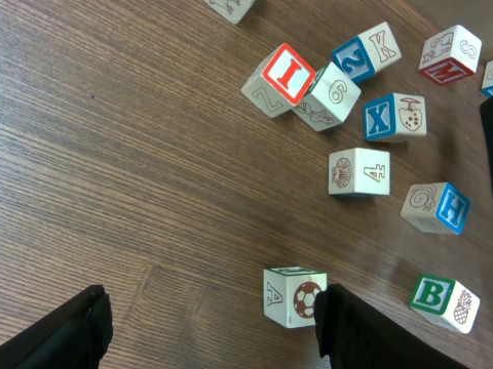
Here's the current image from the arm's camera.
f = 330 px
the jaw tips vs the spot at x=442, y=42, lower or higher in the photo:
lower
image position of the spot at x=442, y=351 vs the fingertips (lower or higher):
lower
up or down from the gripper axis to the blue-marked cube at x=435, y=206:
down
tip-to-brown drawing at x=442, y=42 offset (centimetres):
right by 18, up by 6, forward by 22
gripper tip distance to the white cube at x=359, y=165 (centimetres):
16
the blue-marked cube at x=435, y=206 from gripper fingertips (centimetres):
22
